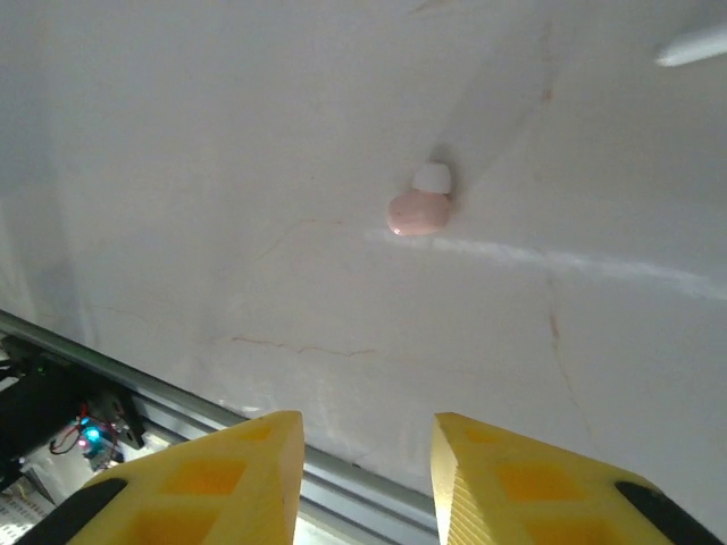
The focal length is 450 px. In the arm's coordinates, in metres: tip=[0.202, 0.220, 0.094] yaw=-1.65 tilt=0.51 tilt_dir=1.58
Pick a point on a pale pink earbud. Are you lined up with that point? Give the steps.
Pale pink earbud: pixel (420, 210)
Spot straight below the gripper: (479, 271)
Error right in the picture ≈ -0.020 m
Error up in the picture ≈ 0.022 m
Picture right, in the arm's axes = (cos(yaw), sin(yaw)) = (cos(-1.65), sin(-1.65)) = (-0.079, -0.997)
Picture up, in the arm's axes = (-sin(yaw), cos(yaw)) = (0.997, -0.079)
Move = error right × picture right + error up × picture up = -0.020 × (-0.079, -0.997) + 0.022 × (0.997, -0.079) = (0.024, 0.018) m
Goal = tip + move = (0.202, 0.220) + (0.024, 0.018) = (0.226, 0.238) m
Length of the move = √(0.024² + 0.018²) = 0.030 m
Lined up (within 0.02 m)? 0.030 ≥ 0.02, so no
